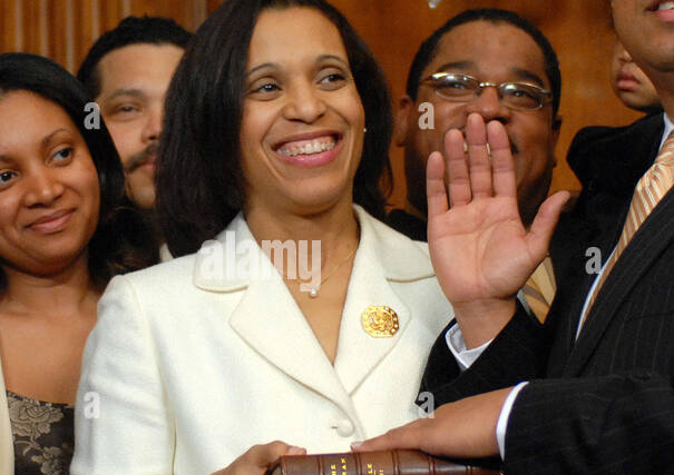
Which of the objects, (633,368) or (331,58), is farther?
(331,58)

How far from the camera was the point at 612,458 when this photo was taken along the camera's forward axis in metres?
1.95

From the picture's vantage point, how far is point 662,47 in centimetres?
229

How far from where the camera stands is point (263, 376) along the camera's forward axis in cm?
255

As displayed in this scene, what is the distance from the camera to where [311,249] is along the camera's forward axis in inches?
110

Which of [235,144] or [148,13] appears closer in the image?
[235,144]

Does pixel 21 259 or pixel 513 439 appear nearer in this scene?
pixel 513 439

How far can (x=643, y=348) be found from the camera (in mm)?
2088

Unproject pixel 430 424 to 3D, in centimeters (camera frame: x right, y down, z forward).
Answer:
(13, 26, 217)

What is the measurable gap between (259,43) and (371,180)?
39cm

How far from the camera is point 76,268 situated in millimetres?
3285

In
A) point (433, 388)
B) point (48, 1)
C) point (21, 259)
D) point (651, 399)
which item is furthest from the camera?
point (48, 1)

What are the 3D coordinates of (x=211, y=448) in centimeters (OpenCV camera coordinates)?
(-20, 34, 250)

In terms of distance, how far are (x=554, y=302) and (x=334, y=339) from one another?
1.26 ft

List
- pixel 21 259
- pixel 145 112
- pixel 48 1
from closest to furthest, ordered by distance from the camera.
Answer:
1. pixel 21 259
2. pixel 145 112
3. pixel 48 1

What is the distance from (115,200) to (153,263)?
17 cm

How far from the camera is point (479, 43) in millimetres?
3689

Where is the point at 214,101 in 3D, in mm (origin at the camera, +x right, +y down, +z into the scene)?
(-216, -240, 2773)

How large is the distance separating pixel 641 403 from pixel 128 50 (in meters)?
2.36

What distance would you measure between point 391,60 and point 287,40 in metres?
2.29

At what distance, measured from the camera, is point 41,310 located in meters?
3.23

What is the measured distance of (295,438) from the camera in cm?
251

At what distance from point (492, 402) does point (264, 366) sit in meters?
0.56
